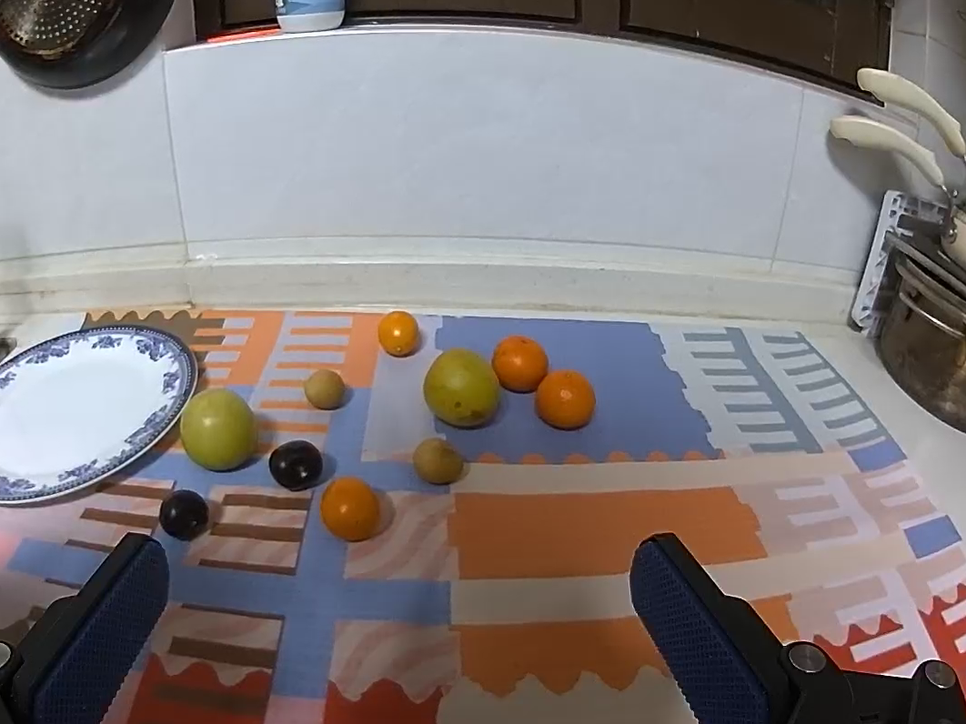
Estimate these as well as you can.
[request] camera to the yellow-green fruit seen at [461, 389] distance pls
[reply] 34.3 centimetres
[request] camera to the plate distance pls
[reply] 37.2 centimetres
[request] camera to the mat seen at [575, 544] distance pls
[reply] 27.9 centimetres
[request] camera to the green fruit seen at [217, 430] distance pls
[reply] 31.4 centimetres
